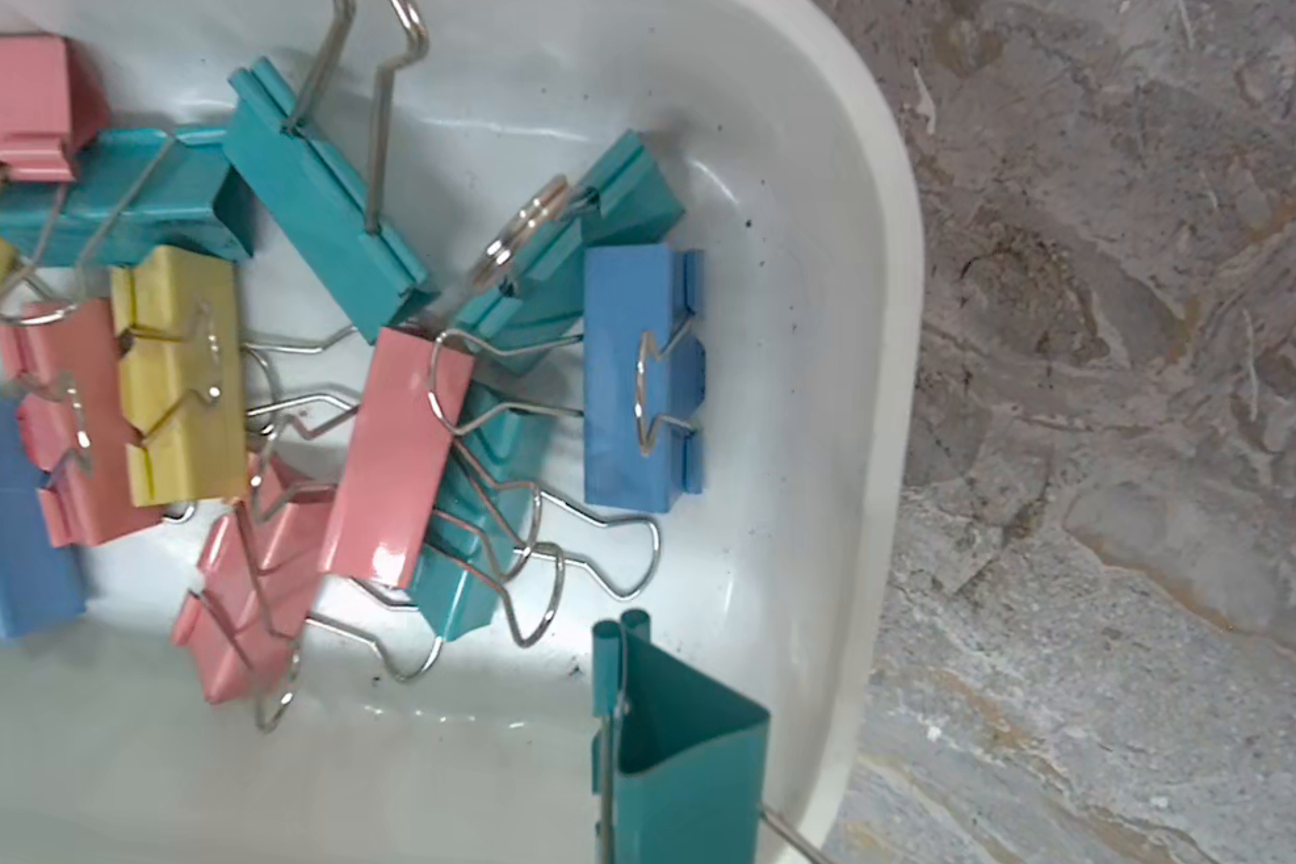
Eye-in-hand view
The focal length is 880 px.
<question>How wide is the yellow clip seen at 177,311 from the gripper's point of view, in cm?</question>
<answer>2.6</answer>
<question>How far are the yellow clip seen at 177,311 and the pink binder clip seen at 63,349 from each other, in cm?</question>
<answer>2.8</answer>
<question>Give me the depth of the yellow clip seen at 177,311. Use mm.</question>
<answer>189</answer>
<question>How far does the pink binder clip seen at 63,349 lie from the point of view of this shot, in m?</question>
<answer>0.193</answer>
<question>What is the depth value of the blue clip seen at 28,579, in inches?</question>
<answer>8.2</answer>
